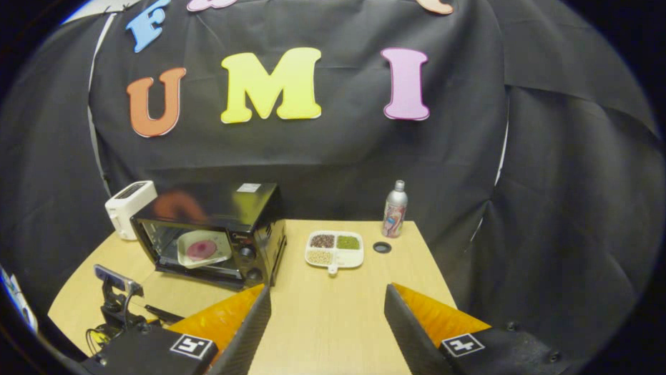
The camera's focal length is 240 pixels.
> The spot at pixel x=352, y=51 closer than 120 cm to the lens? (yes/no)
yes
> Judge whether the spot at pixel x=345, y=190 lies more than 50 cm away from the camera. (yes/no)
yes
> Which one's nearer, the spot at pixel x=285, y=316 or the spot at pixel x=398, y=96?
the spot at pixel x=285, y=316
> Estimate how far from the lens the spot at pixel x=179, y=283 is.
44 cm
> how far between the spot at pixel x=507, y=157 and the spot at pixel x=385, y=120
55 cm
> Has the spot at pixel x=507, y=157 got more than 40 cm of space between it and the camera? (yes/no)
yes
